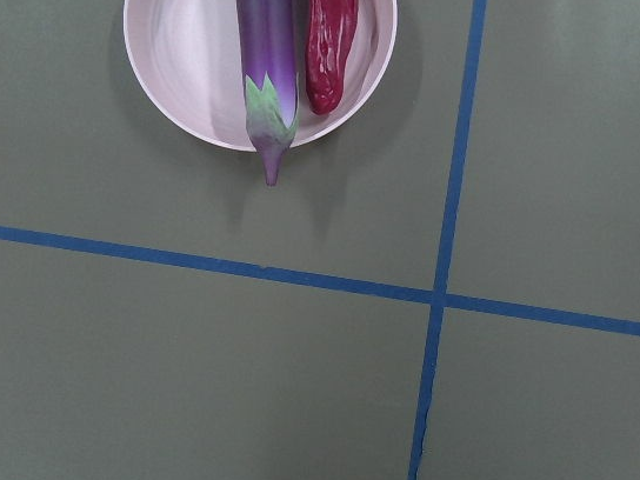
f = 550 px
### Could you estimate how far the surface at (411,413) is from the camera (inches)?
15.9 inches

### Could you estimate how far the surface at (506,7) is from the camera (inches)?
16.8 inches

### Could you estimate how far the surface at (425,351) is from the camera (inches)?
16.1 inches

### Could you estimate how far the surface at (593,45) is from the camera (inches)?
16.6 inches

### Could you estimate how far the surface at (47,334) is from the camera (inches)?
16.5 inches

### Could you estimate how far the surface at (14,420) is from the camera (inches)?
16.4 inches

